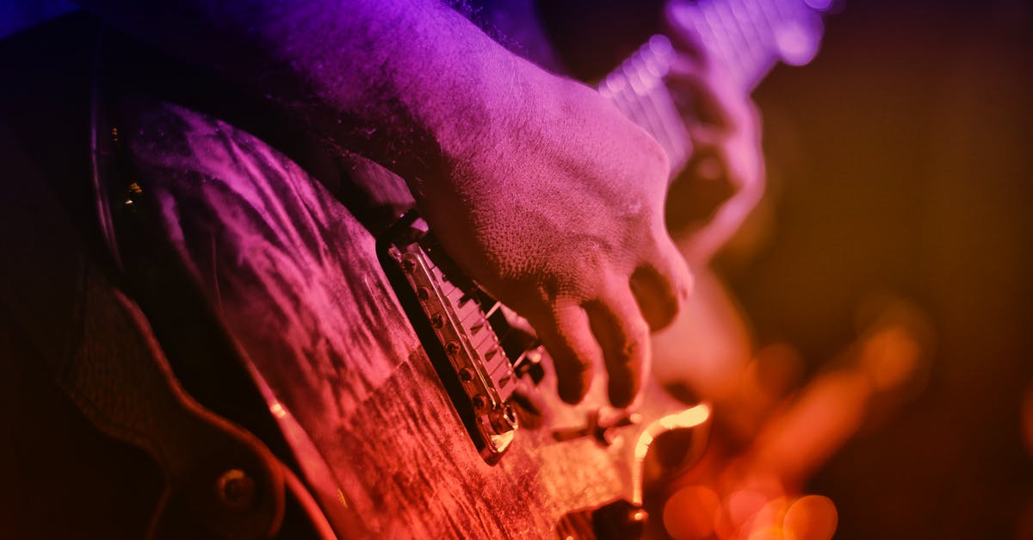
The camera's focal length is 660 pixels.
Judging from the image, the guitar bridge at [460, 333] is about 8.3 cm long.
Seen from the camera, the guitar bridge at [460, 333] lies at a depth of 22.5 cm.
